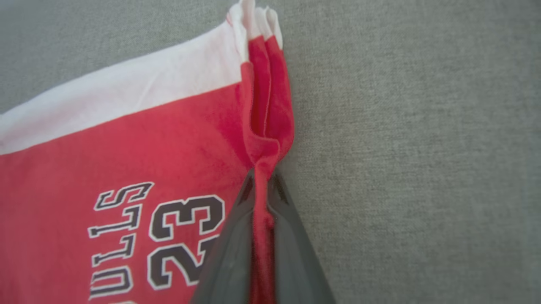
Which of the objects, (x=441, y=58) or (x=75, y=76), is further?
(x=75, y=76)

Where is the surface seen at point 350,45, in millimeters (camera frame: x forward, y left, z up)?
(97, -38, 59)

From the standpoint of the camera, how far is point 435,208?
8.4 centimetres

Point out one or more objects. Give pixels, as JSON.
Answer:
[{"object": "shorts", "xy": [262, 148]}]

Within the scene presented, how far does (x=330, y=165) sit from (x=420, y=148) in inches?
1.50

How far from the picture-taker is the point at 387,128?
3.54 inches

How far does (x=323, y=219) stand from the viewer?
0.305ft

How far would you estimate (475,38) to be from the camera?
3.36 inches

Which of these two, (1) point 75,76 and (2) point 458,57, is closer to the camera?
(2) point 458,57

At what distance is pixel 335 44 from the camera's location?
99 millimetres

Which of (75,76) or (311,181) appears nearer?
(311,181)

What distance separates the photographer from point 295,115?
10.1 cm

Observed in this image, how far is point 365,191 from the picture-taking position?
0.090 meters

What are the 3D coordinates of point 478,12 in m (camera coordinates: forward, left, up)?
(0.086, -0.094, 0.071)

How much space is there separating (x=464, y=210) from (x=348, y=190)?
4.6 centimetres

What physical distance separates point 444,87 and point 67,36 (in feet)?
0.818

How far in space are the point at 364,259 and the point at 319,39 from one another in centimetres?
10.5

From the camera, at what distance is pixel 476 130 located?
0.270 feet
